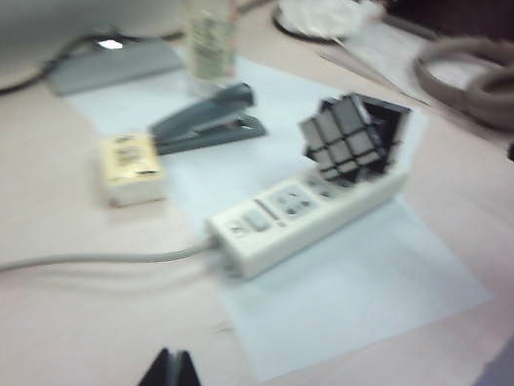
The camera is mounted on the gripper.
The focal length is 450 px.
What side-to-side motion aligns the claw with the grey stapler at (215, 121)? Reply in plain English.
The lateral move that lines the hand up with the grey stapler at (215, 121) is 0.002 m to the right.
How far to the left or right of where the gripper is pointing is the power strip at (261, 231)? Reply in plain English.
Taken left-right from the claw, the power strip at (261, 231) is located 0.042 m to the right.
Would the hand remain short of the grey stapler at (215, 121) following a 0.5 m forward move along its axis? (yes/no)
No.
Camera-to-power strip at (261, 231) range? Reply in plain English.
The camera is separated from the power strip at (261, 231) by 0.363 m.
